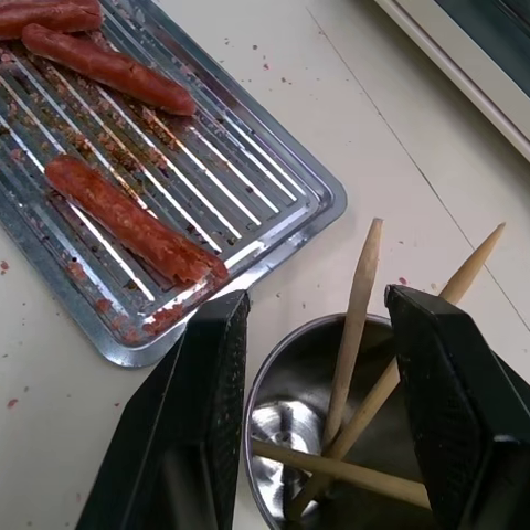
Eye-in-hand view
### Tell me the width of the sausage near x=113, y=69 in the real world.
18 mm

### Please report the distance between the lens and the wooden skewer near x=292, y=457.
142 mm

